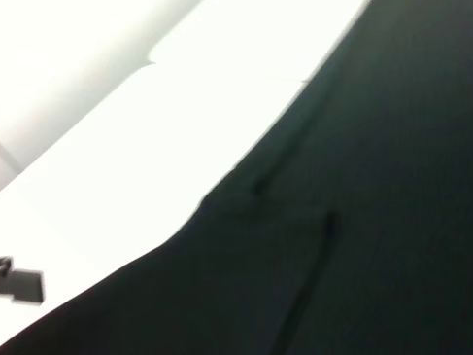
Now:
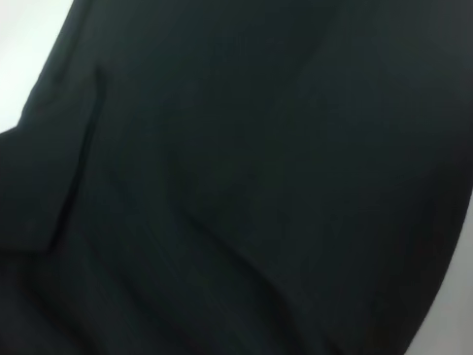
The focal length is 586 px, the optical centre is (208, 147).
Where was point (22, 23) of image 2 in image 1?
[191, 136]
